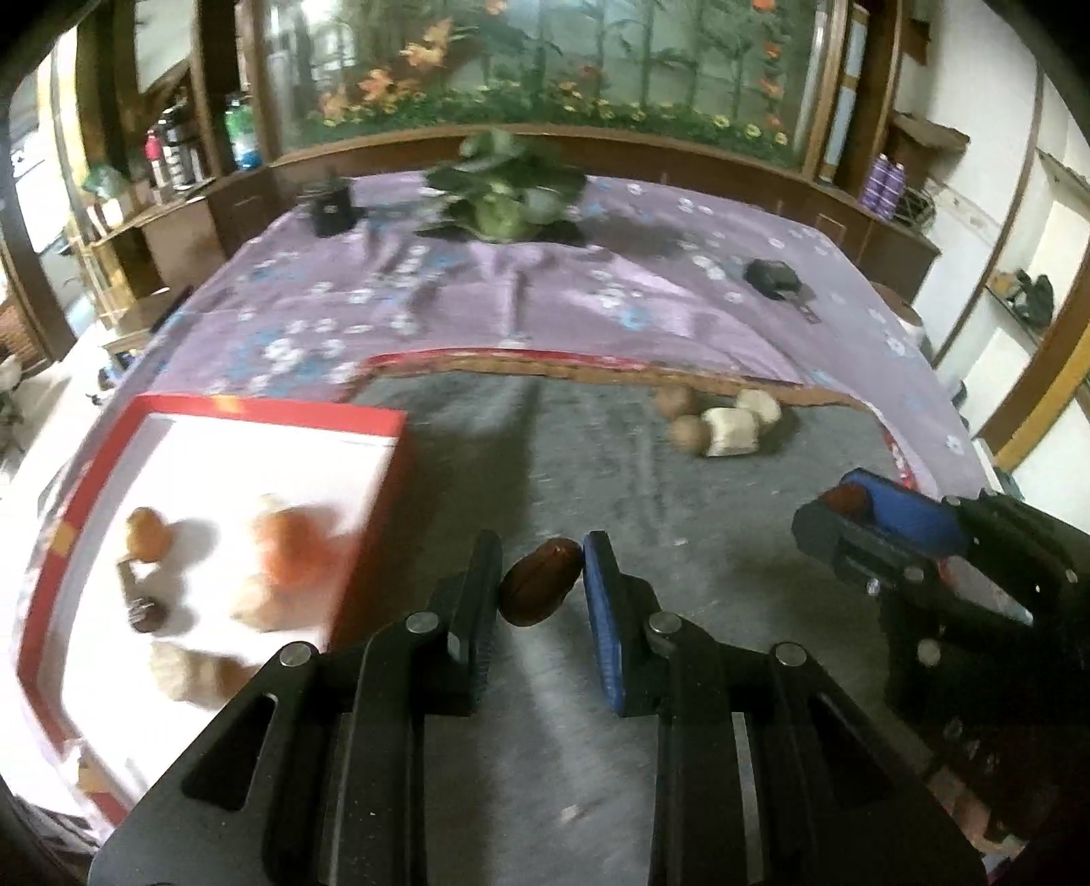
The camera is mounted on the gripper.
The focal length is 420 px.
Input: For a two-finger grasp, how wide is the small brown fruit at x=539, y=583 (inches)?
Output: 0.7 inches
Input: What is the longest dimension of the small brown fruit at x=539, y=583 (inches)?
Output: 1.2 inches
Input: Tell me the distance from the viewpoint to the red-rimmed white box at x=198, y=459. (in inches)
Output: 8.2 inches
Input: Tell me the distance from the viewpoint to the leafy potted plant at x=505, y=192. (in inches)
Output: 13.4 inches
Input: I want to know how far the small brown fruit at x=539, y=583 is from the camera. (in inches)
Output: 4.3 inches
